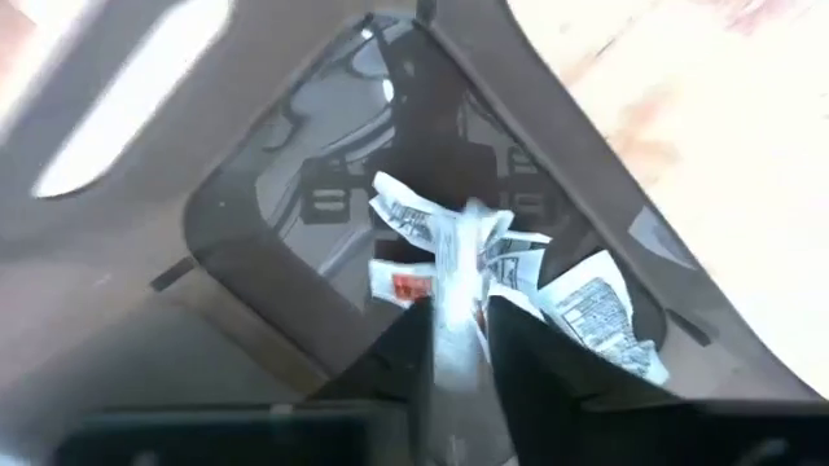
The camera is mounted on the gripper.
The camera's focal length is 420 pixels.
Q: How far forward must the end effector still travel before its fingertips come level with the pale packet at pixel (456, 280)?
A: 17 mm in the pointing direction.
